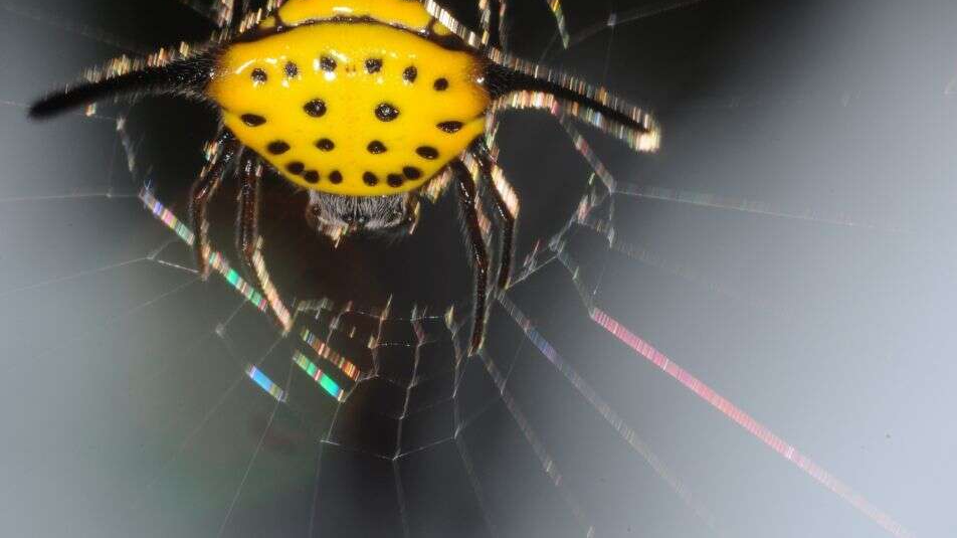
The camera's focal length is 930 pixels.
Input: Let me know the depth of the spider located at column 353, row 118. No need to be exact.
Output: Roughly 27 mm
